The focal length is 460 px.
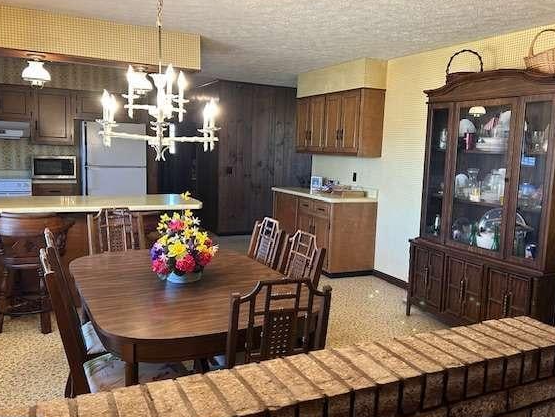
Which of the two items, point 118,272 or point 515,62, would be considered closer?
point 118,272

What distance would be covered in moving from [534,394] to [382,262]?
14.0 feet

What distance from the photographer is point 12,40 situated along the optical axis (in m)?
3.78

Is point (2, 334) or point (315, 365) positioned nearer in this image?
point (315, 365)

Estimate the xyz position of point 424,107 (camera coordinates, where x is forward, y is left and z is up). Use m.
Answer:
(4.66, -1.51, 1.04)

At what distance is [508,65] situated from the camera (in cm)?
384

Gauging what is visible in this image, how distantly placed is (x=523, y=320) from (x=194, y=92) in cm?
759

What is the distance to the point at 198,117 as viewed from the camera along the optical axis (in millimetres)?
7780

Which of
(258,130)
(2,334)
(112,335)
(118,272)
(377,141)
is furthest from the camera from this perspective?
(258,130)

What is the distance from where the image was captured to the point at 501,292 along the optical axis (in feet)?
11.0

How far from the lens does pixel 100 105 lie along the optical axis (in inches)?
254

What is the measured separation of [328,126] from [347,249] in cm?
157

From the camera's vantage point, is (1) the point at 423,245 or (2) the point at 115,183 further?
(2) the point at 115,183

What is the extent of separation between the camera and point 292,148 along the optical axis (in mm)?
7886

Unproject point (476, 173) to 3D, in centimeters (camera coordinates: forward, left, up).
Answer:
(371, -163, 29)

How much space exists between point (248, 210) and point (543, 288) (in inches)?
201

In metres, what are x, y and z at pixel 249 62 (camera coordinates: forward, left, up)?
(5.55, 0.34, 1.76)

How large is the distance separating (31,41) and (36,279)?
1991 millimetres

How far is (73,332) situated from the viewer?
78.4 inches

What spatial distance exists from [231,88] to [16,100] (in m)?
2.96

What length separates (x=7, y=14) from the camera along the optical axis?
12.3 feet

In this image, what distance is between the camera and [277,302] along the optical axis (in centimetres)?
223

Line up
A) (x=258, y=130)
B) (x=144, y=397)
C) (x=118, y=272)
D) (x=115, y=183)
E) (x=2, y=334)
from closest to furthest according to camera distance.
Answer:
(x=144, y=397) → (x=118, y=272) → (x=2, y=334) → (x=115, y=183) → (x=258, y=130)
